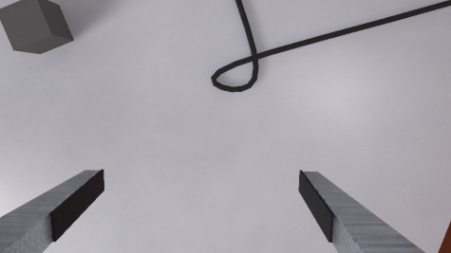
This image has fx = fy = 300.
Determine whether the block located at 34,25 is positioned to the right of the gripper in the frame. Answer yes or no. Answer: No
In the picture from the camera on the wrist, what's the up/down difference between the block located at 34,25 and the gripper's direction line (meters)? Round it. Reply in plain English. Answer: Target offset 0.08m up.
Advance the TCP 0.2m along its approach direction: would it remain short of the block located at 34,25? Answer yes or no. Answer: No
